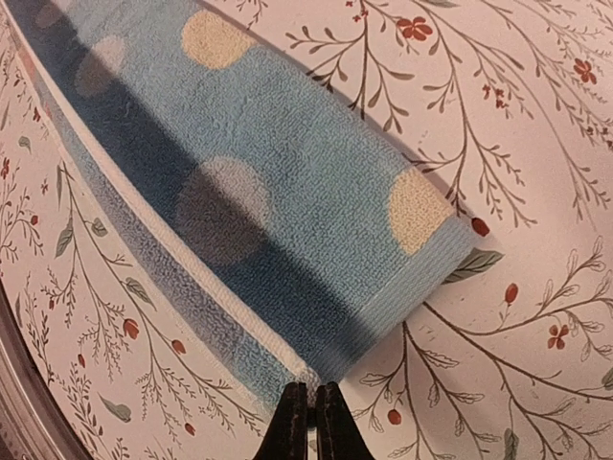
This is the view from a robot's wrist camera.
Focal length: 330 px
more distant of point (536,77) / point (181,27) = point (181,27)
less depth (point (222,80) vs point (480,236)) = point (480,236)
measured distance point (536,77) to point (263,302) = 15.8 cm
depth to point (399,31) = 12.8 cm
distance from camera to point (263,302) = 12.8 cm
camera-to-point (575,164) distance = 10.9 cm
